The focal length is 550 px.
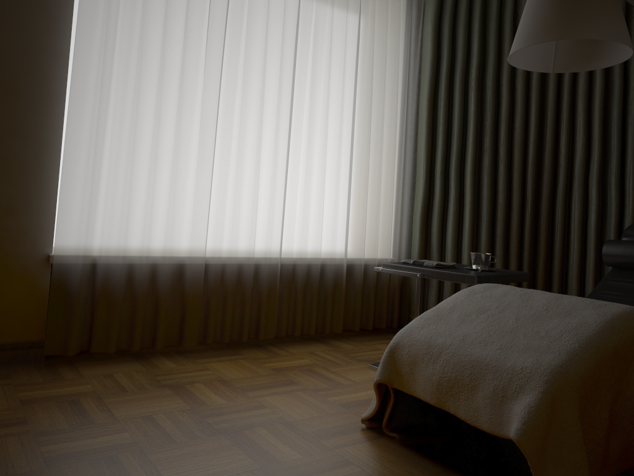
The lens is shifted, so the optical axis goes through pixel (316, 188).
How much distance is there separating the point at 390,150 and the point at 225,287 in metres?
1.40

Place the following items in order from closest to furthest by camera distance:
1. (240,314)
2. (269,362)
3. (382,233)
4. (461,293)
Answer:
(461,293) < (269,362) < (240,314) < (382,233)

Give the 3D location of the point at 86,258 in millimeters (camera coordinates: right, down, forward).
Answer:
(-1039, 312, 2463)

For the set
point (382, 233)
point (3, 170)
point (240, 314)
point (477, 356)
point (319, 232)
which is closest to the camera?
point (477, 356)

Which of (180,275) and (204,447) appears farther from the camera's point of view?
(180,275)

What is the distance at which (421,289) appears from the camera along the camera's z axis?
2.49 metres

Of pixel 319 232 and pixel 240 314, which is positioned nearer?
pixel 240 314

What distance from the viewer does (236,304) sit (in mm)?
2917

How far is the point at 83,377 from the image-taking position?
7.42 feet

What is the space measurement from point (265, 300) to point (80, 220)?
104 centimetres

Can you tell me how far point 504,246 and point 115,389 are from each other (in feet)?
8.06

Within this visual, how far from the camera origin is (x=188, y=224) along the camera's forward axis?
9.11ft

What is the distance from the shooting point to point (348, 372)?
258 centimetres

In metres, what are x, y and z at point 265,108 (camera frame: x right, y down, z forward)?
(-0.28, -0.44, 3.02)

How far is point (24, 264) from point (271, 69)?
1.58 m

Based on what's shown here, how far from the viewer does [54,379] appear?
222 cm

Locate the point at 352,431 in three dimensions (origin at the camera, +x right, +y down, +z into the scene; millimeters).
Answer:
(122, 830, 1876)

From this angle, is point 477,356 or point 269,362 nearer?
point 477,356

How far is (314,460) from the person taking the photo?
1.63 m

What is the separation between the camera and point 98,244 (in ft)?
8.33

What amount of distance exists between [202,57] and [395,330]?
2.13 m

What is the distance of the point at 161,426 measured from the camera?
71.2 inches

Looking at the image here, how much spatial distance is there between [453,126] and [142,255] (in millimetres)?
2088
